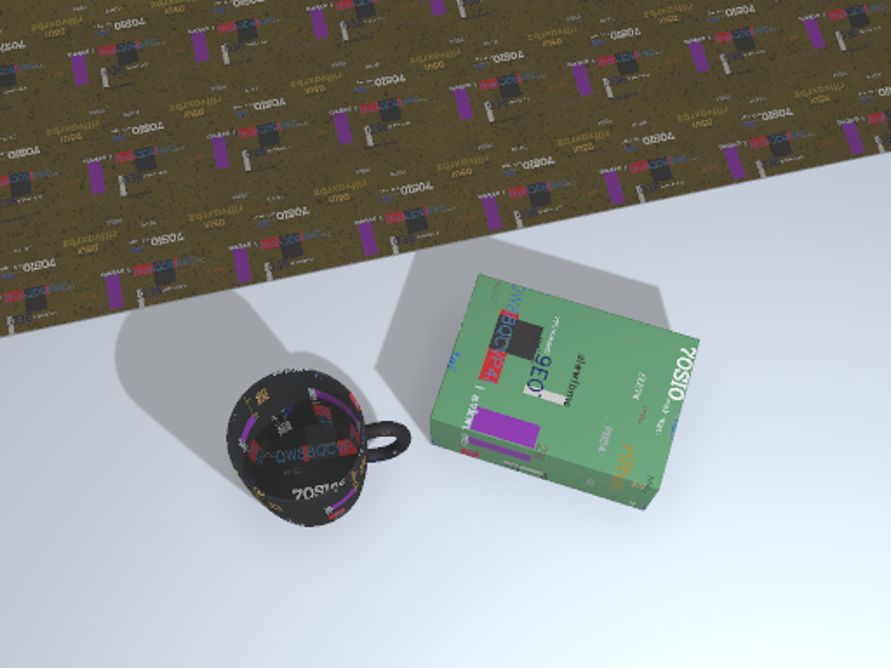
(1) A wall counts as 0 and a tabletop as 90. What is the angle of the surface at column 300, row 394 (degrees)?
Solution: 3 deg
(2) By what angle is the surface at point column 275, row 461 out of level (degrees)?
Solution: 1 deg
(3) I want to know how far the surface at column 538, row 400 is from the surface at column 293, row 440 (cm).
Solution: 18.5 cm
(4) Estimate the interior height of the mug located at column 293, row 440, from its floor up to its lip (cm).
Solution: 10.7 cm
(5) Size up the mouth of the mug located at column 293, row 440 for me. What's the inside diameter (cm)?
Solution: 8.4 cm
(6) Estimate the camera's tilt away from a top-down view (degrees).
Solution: 19 deg
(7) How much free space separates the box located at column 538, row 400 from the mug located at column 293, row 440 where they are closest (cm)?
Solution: 1.6 cm
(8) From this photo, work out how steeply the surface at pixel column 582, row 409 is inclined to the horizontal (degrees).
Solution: 0 deg
